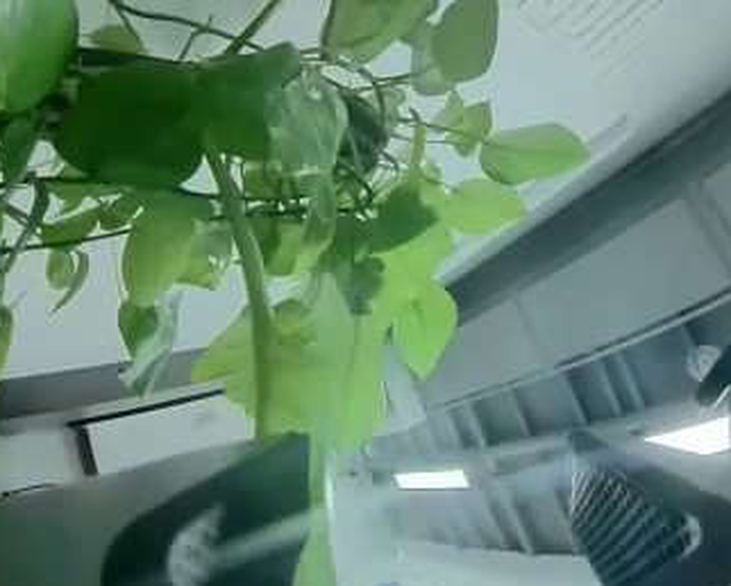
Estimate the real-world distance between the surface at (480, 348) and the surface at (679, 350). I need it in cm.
143.7 centimeters.
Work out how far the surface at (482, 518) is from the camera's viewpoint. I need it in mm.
3335 millimeters.
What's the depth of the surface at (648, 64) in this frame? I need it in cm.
81.8 centimeters.
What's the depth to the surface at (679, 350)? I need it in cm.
160.6 centimeters.
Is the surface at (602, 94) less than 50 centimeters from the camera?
Nope.
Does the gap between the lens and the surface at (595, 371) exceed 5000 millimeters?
Nope.
